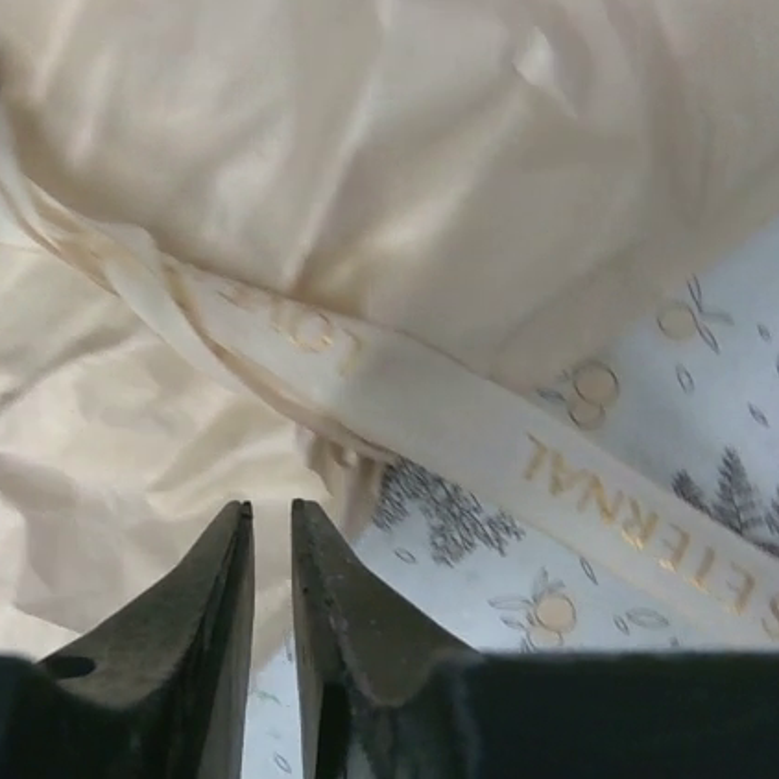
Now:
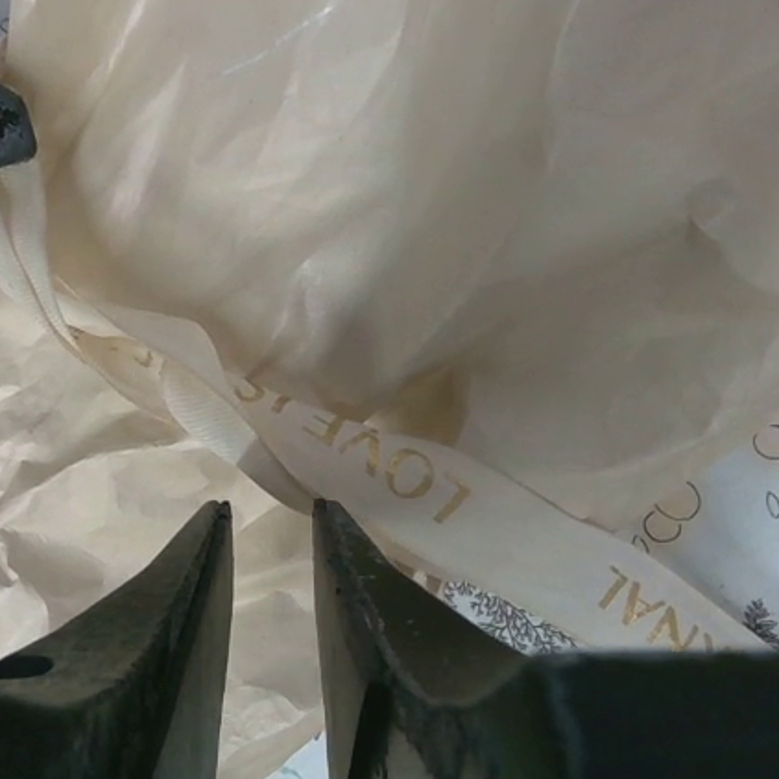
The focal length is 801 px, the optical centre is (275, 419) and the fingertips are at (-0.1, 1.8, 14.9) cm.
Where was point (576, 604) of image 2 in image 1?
[504, 476]
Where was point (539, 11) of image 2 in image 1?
out of view
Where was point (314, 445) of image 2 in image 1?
[257, 332]
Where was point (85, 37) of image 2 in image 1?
[36, 18]
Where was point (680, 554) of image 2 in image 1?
[605, 435]
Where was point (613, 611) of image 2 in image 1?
[540, 482]
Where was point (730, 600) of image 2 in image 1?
[657, 474]
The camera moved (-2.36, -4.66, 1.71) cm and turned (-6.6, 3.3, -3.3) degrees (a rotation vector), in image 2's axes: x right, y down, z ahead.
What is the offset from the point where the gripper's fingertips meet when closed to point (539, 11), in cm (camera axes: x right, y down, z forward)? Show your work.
Same point in image 1: out of view, so can't triangulate
Depth ≈ 13.4 cm
Right of the camera = (x − centre x) × depth ÷ focal length = (539 − 275) × 13.4 ÷ 801 = 4.4 cm
Down from the camera = (y − centre y) × depth ÷ focal length = (11 − 419) × 13.4 ÷ 801 = -6.8 cm
From the fingertips = (right, down, depth) − fingertips = (4.4, -6.8, 13.4) − (-0.1, 1.8, 14.9) = (4.5, -8.6, -1.5) cm
Would closing now pinch that exact spot? no
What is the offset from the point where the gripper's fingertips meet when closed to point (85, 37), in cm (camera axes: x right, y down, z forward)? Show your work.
Same point in image 1: (36, 18)
Lens distortion: small
Corrected for the turn = (36, 18) rotated by (6.6, -3.3, 3.3) degrees = (-5, -131)
Parallax in y = -131 − 37 = -168 px
Pixels from centre = -131 − 419 = -550 px
Depth = (focal length × move down − pixels from centre × move ahead) ÷ parallax = (801 × (-4.66) − (-550) × 1.71) ÷ (-168) = (-3732.66 − (-940.5)) ÷ (-168) = -2792.16 ÷ (-168) = 16.6 cm
Right of the camera = (x − centre x) × depth ÷ focal length = (85 − 275) × 16.6 ÷ 801 = -3.9 cm
Down from the camera = (y − centre y) × depth ÷ focal length = (37 − 419) × 16.6 ÷ 801 = -7.9 cm
From the fingertips = (right, down, depth) − fingertips = (-3.9, -7.9, 16.6) − (-0.1, 1.8, 14.9) = (-3.8, -9.7, 1.7) cm
Would closing now pinch that exact spot? no
